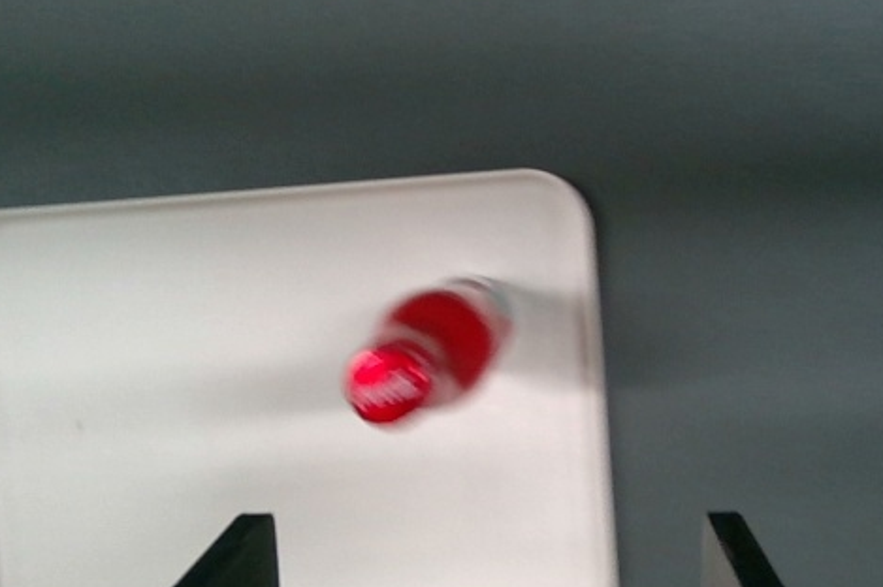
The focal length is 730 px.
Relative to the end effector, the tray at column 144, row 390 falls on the left.
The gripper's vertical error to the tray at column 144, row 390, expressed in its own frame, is 4.7 centimeters down.
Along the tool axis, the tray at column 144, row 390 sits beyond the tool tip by 26.0 centimeters.
